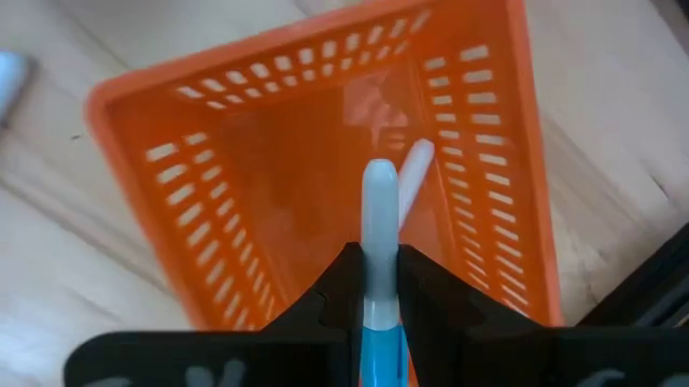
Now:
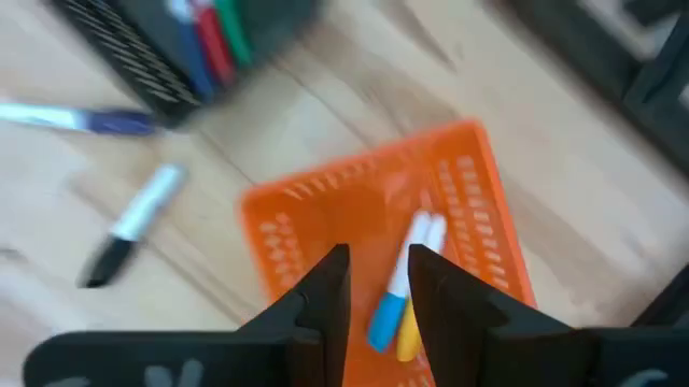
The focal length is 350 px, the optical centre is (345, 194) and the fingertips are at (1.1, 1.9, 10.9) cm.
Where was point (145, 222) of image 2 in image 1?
out of view
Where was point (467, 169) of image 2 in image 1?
[477, 65]
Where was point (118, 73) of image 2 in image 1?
out of view
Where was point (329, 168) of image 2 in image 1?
[247, 50]
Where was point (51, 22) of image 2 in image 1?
out of view
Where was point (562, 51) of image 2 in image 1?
out of view
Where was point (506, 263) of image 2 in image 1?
[520, 209]
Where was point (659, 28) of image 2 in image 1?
out of view
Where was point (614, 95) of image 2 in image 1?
out of view
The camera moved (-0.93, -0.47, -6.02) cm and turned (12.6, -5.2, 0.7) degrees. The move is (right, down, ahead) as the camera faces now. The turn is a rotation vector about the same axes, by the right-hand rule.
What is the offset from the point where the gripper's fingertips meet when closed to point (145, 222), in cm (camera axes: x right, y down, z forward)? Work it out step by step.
Same point in image 1: out of view, so can't triangulate
Depth by eye ~ 19.7 cm
Right of the camera = (x - centre x) * depth / focal length = (145 - 345) * 19.7 / 350 = -11.3 cm
Down from the camera = (y - centre y) * depth / focal length = (222 - 194) * 19.7 / 350 = 1.6 cm
Offset = (right, down, depth) - fingertips = (-11.3, 1.6, 19.7) - (1.1, 1.9, 10.9) = (-12.4, -0.3, 8.8) cm
Between the fingers? no
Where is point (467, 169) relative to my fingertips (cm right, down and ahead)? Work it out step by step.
Same point in image 1: (477, 65)
Lens distortion: small
Without the rotation = (477, 65) rotated by (-12.6, 5.2, -0.7) degrees = (505, 142)
Shift in x = 505 - 467 = 38 px
Pixels from centre = 505 - 345 = 160 px
Depth = (focal length * move right - pixels from centre * move ahead) / shift = (350 * (-0.93) - 160 * (-6.02)) / 38 = (-325.5 - (-963.2)) / 38 = 637.7 / 38 = 16.8 cm
Right of the camera = (x - centre x) * depth / focal length = (467 - 345) * 16.8 / 350 = 5.9 cm
Down from the camera = (y - centre y) * depth / focal length = (169 - 194) * 16.8 / 350 = -1.2 cm
Offset = (right, down, depth) - fingertips = (5.9, -1.2, 16.8) - (1.1, 1.9, 10.9) = (4.8, -3.1, 5.9) cm
Between the fingers? no
